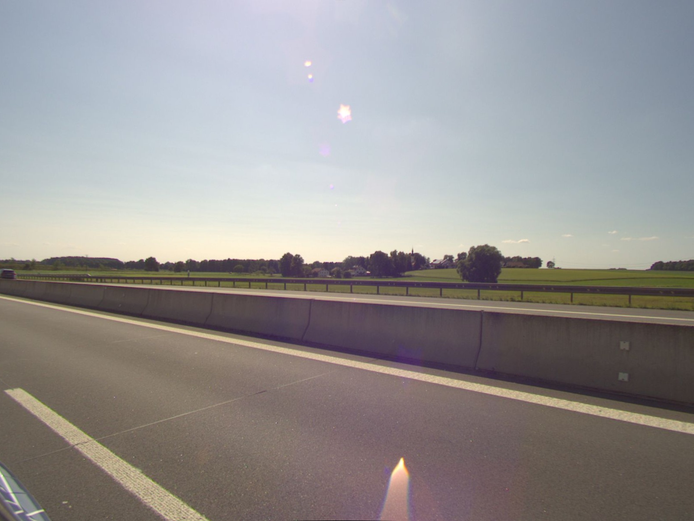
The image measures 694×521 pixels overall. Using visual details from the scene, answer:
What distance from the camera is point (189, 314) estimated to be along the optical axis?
1116 centimetres

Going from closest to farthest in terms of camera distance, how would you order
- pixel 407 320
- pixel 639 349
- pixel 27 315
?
pixel 639 349 < pixel 407 320 < pixel 27 315

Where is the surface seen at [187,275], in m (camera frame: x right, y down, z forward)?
(-13.82, 1.22, 37.29)

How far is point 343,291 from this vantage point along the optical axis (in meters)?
25.5

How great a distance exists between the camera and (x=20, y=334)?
986 cm

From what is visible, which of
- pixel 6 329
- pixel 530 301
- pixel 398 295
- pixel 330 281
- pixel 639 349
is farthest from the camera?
pixel 330 281

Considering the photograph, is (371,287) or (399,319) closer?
(399,319)

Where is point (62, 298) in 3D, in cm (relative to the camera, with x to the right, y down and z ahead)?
(-1191, 152, 1801)

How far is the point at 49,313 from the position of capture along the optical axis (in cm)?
1413

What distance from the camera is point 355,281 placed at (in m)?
25.0

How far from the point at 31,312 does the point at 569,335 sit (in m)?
16.4

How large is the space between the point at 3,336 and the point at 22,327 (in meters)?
1.83

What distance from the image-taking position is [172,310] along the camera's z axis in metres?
11.8

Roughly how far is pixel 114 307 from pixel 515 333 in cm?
1302

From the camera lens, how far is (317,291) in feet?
87.9

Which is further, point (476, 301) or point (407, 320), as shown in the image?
point (476, 301)

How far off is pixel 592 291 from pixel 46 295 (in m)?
23.4

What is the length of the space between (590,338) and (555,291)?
548 inches

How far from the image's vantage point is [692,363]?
15.0 ft

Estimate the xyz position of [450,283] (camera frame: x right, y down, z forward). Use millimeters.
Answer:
(5011, 1101, 21015)

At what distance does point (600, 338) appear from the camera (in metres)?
5.13

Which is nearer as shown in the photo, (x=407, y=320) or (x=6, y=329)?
(x=407, y=320)

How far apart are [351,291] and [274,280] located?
6.63 meters
